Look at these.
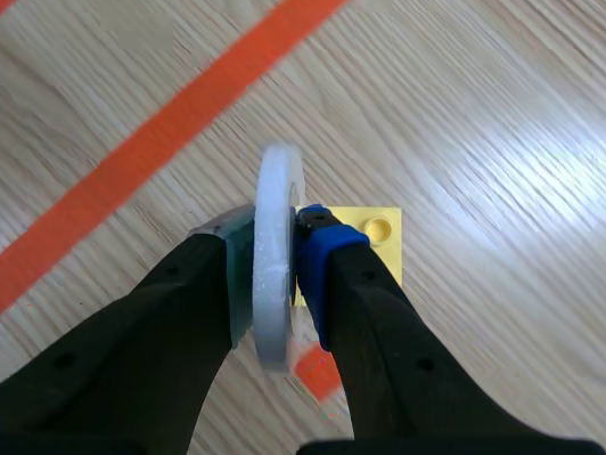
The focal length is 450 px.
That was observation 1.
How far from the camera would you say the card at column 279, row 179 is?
The card at column 279, row 179 sits about 106 millimeters away.
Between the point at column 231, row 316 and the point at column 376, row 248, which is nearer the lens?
Looks like the point at column 231, row 316.
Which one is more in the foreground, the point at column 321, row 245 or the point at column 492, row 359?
the point at column 321, row 245
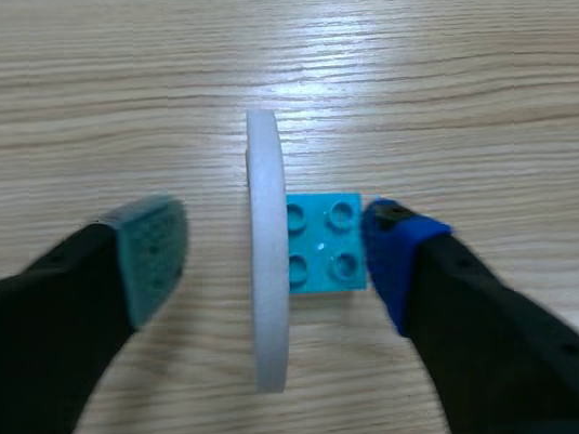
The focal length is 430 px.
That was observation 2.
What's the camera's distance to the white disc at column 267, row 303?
Looks like 86 millimeters.
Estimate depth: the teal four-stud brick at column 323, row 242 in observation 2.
Maybe 140 millimeters.
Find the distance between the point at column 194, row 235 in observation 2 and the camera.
Approximately 159 millimeters.
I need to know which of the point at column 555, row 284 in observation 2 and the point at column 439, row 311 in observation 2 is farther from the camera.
I'd go with the point at column 555, row 284 in observation 2.
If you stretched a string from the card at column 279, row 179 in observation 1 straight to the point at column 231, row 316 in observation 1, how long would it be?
About 35 millimeters.
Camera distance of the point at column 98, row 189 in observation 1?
202 millimeters or so.
